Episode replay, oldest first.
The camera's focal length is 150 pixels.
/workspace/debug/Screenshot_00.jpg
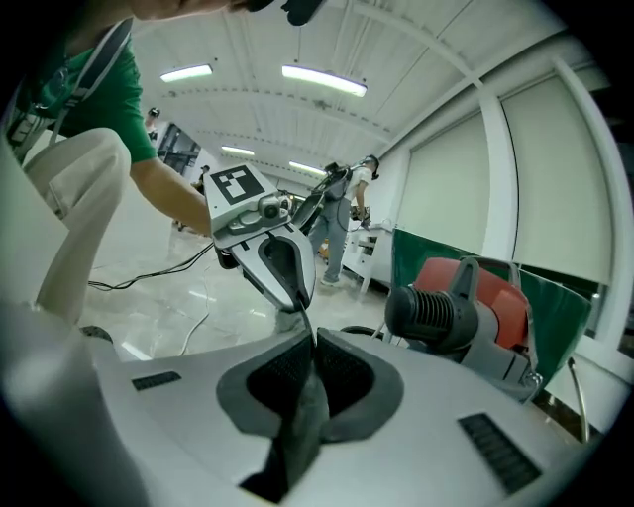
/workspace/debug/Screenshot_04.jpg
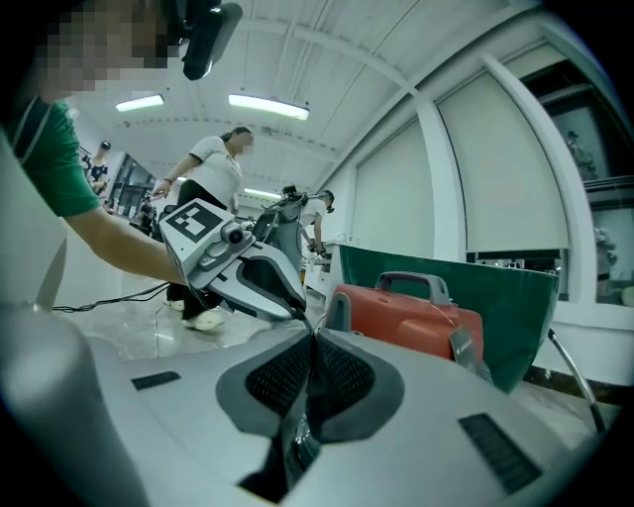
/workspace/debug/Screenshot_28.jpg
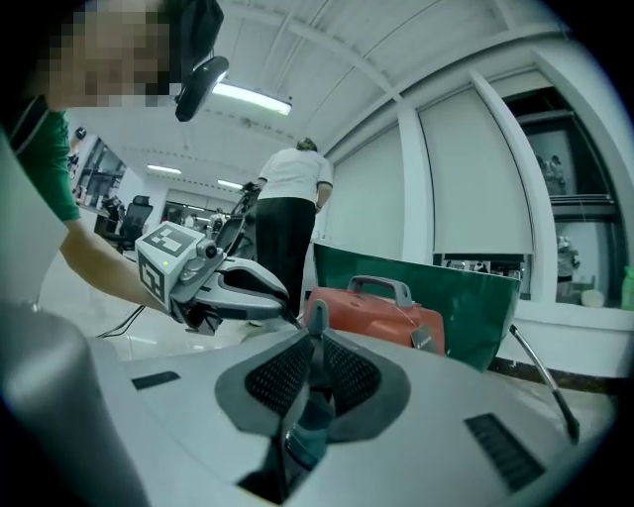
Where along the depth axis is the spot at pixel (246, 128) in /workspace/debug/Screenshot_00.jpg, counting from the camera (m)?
approximately 3.086 metres
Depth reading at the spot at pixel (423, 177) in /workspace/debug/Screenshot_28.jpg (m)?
approximately 1.057 metres
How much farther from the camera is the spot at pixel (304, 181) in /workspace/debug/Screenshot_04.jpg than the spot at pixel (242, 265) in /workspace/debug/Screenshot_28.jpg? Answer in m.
3.857 metres
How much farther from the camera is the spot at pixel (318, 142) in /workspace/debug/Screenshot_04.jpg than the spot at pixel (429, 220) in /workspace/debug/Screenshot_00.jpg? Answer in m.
0.923 metres
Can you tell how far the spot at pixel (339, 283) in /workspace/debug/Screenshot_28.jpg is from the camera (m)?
approximately 0.758 metres
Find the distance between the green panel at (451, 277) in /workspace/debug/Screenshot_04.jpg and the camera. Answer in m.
approximately 0.387 metres
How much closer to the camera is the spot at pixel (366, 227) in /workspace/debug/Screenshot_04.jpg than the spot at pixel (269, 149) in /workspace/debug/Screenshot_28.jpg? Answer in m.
0.636 metres
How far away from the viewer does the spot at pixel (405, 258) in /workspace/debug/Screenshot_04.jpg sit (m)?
approximately 0.535 metres
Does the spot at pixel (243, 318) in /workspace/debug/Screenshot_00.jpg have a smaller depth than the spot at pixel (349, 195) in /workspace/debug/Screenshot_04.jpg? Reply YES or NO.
YES
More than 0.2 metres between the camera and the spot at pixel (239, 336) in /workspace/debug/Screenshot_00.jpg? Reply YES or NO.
YES
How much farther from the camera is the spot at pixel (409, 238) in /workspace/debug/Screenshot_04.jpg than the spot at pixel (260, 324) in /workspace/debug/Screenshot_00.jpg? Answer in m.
0.833 metres
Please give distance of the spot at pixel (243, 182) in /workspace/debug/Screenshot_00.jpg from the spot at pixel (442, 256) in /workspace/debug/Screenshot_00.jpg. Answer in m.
approximately 0.758 metres
